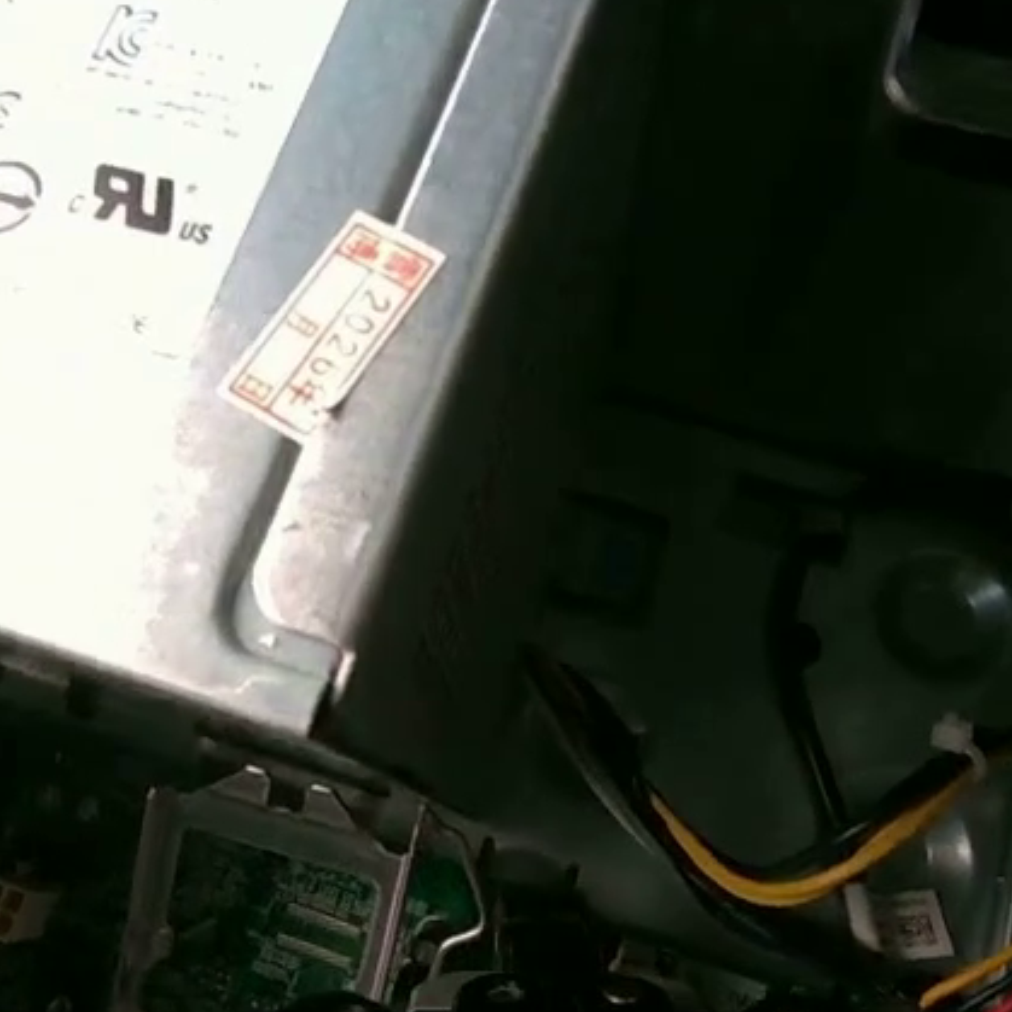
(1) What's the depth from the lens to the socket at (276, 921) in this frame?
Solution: 183 mm
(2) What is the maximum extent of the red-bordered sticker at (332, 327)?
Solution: 15 mm
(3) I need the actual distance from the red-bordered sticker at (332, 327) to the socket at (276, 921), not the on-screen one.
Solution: 154 mm
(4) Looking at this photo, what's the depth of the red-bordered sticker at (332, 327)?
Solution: 58 mm
